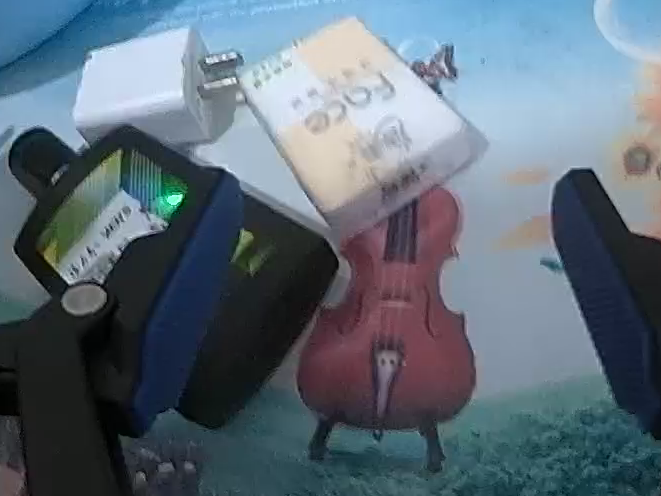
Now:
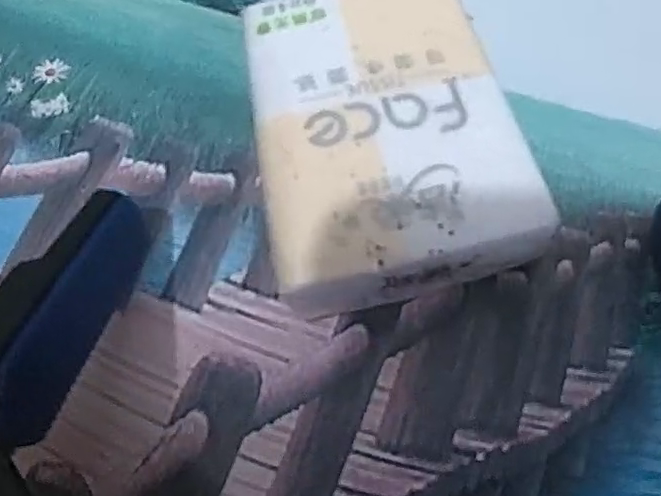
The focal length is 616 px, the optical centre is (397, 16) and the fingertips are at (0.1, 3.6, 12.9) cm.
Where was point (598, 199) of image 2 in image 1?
[170, 431]
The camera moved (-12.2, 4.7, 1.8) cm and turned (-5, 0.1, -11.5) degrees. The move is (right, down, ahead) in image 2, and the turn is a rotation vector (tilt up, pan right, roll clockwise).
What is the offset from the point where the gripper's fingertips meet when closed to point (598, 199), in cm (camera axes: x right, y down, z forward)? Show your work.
Same point in image 1: (170, 431)
Lens distortion: too large to triangulate
Depth by eye: about 11.8 cm
Right of the camera: about 4.1 cm
Down from the camera: about 3.8 cm
Offset = (right, down, depth) - fingertips = (4.1, 3.8, 11.8) - (0.1, 3.6, 12.9) = (4.0, 0.2, -1.1) cm
Between the fingers? maybe
